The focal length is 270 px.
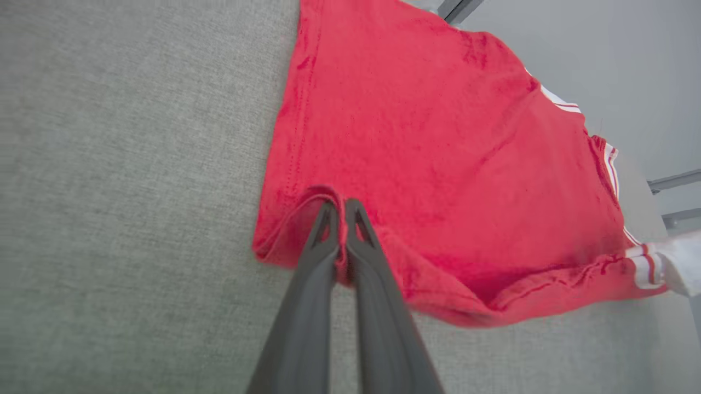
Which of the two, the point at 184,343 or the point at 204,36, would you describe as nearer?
the point at 184,343

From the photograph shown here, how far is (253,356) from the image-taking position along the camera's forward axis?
0.375 feet

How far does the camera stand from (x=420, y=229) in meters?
0.172

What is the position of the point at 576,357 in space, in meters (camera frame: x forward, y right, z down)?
(0.201, 0.181, 0.132)

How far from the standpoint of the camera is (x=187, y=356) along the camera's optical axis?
104 mm

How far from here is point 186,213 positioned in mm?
118

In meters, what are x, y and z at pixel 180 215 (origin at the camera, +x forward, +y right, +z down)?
(0.117, -0.075, 0.011)

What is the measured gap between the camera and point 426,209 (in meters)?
0.179

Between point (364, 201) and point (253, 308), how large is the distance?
0.263 ft

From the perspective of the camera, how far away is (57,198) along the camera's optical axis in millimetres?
100

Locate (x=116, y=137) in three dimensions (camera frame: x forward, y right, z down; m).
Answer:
(0.115, -0.103, -0.024)

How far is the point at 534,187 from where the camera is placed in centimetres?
24.1

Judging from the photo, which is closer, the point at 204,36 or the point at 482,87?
the point at 204,36

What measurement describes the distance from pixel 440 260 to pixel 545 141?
0.677 feet

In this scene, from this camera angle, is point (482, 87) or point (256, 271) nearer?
point (256, 271)

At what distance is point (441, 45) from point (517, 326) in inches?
9.82

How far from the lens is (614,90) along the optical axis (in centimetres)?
63.7

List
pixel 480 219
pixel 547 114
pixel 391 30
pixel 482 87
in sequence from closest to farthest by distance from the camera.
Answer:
pixel 480 219 → pixel 391 30 → pixel 482 87 → pixel 547 114

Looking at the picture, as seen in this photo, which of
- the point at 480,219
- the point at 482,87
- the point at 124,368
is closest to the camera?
the point at 124,368

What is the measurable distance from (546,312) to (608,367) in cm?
11.6

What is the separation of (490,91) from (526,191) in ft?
0.345

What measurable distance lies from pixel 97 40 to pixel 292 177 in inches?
4.59

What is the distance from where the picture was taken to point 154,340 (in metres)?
0.101
